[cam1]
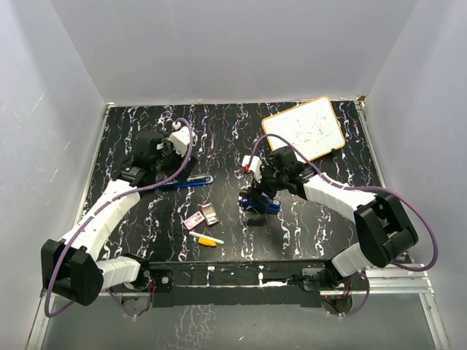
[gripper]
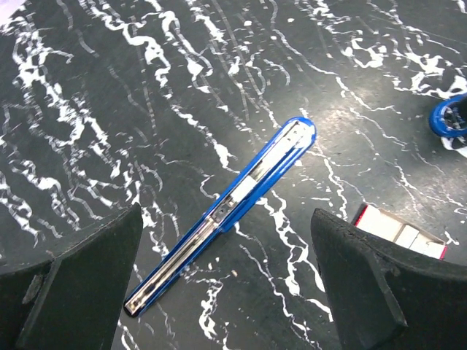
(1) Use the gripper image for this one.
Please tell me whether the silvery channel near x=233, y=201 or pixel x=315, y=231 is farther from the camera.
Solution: The silvery channel near x=233, y=201.
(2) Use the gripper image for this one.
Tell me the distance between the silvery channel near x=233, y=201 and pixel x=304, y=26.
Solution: Around 0.210 metres.
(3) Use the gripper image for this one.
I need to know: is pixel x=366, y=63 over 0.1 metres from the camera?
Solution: Yes.
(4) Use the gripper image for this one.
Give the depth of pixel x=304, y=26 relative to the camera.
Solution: Around 0.316 metres.
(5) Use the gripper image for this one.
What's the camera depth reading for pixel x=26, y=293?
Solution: Around 0.065 metres.
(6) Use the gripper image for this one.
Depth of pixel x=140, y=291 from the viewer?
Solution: Around 0.310 metres.
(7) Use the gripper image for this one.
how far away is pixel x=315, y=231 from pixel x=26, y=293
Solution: Around 0.116 metres.
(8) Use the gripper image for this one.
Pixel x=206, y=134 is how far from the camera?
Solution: Around 0.333 metres.
